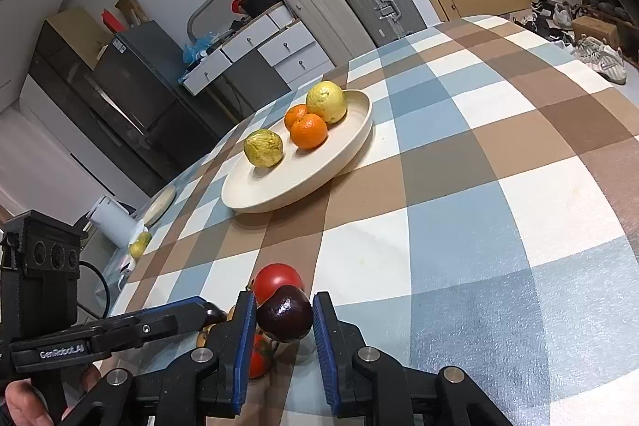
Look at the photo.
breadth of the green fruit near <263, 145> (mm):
46
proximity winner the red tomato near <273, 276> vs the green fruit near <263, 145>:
red tomato
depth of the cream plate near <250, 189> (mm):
336
